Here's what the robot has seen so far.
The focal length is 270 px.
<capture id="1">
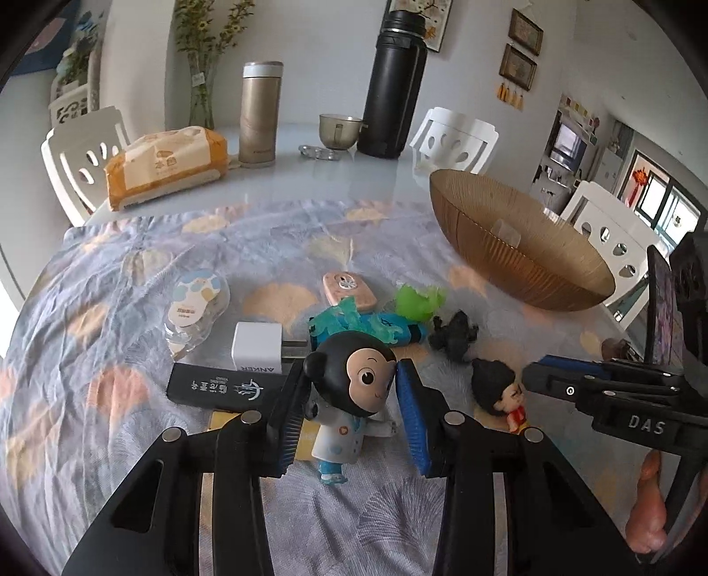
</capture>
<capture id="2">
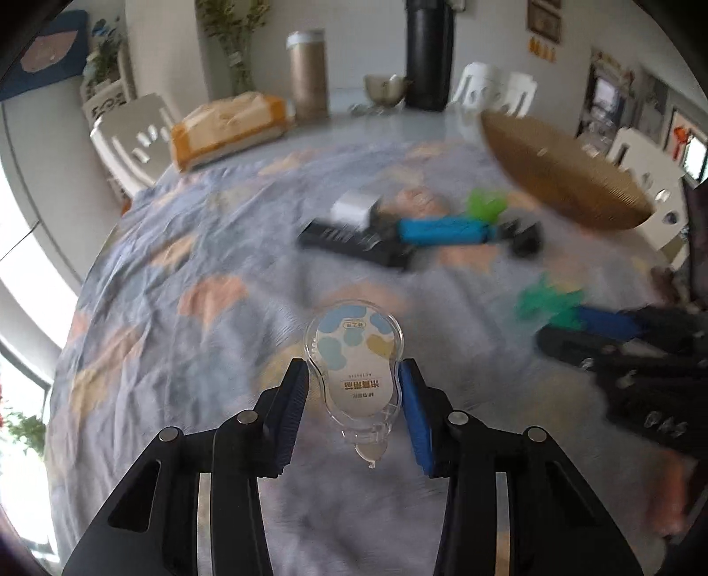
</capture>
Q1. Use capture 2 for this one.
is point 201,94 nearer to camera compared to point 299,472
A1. No.

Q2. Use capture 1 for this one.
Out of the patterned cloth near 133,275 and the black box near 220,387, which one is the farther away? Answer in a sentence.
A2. It's the patterned cloth.

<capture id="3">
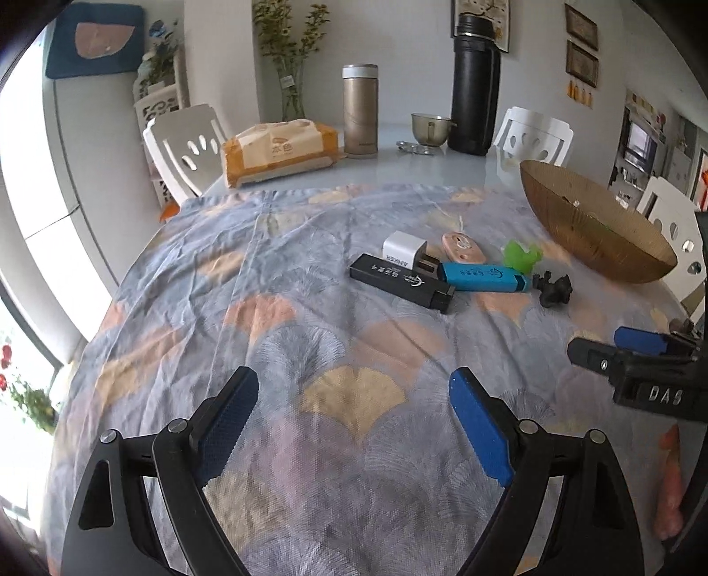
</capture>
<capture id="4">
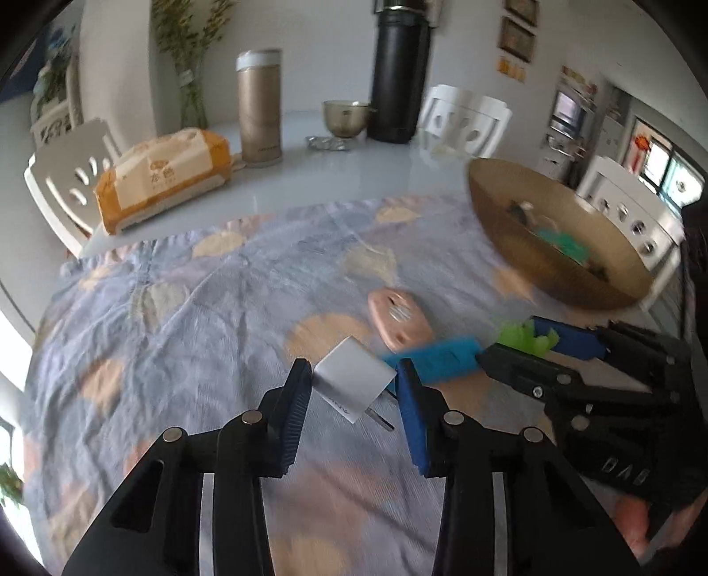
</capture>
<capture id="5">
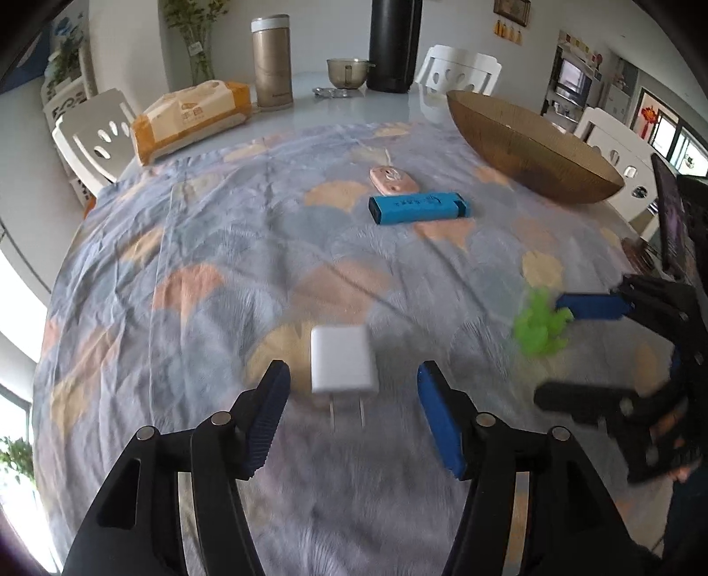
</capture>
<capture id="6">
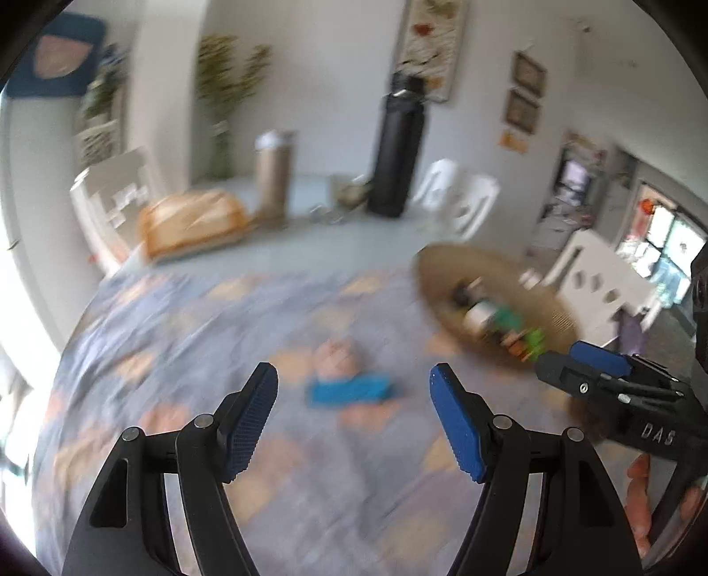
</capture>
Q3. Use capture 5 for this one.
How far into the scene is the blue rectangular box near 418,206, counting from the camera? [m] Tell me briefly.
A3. Roughly 0.196 metres.

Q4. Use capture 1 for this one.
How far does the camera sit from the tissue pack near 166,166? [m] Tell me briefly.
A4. Roughly 0.288 metres.

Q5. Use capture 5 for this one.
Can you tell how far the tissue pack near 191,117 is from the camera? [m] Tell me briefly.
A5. Roughly 0.285 metres from the viewpoint.

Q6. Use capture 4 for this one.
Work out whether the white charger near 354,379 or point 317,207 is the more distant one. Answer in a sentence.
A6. Point 317,207 is further.

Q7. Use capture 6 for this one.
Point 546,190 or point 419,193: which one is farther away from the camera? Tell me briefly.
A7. Probably point 546,190.

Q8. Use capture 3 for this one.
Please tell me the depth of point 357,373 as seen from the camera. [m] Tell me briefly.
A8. Approximately 0.156 metres.

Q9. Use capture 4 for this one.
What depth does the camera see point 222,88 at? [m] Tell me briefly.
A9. Roughly 0.601 metres.

